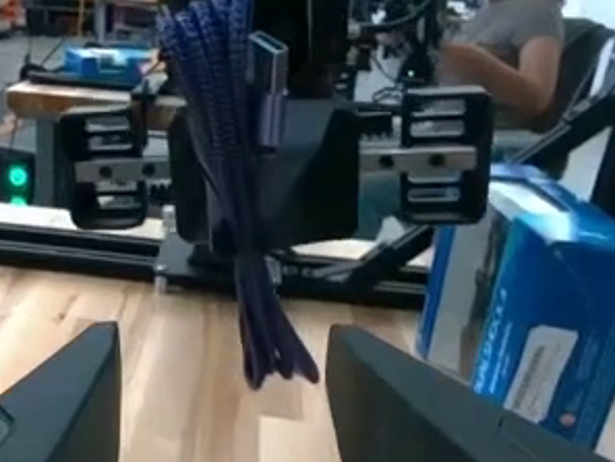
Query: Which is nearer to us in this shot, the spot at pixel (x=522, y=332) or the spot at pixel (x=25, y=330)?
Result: The spot at pixel (x=522, y=332).
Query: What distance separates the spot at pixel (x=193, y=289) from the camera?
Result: Around 66.2 cm.
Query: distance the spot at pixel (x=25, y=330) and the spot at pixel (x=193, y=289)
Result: Around 17.5 cm.
